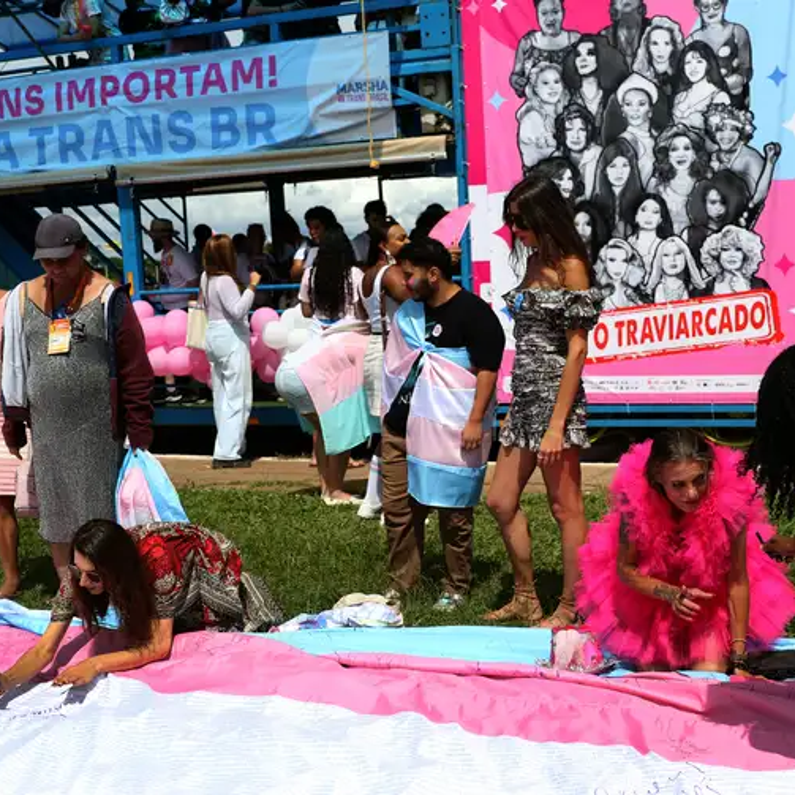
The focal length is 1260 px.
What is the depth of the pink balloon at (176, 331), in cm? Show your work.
Edge pixels: (175, 309), (173, 347)
Real size: about 30.7 cm
Size in pixels = sqrt((175 - 173)^2 + (347 - 309)^2) = 38 px
Distance from the camera = focal length * real size / size in pixels = 1260 * 30.7 / 38 = 1017.9 cm
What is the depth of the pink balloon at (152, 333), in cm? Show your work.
Edge pixels: (151, 316), (157, 347)
Real size: about 25.4 cm
Size in pixels = sqrt((157 - 151)^2 + (347 - 316)^2) = 32 px
Distance from the camera = focal length * real size / size in pixels = 1260 * 25.4 / 32 = 1000.1 cm
